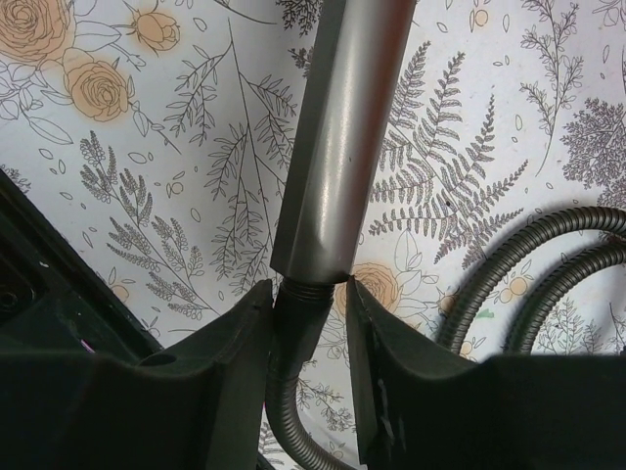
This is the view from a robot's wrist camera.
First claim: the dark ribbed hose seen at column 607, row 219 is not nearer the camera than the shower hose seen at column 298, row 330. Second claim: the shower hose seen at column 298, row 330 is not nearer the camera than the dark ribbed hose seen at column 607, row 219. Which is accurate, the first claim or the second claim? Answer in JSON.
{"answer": "the first claim"}
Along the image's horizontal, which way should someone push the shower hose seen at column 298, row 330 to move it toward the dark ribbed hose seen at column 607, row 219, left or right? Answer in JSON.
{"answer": "right"}
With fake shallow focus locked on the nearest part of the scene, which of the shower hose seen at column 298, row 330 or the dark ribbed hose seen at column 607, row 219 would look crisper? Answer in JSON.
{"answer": "the shower hose"}
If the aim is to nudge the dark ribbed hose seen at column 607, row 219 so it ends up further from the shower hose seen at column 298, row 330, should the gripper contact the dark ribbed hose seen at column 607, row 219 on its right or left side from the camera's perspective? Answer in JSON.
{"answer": "left"}
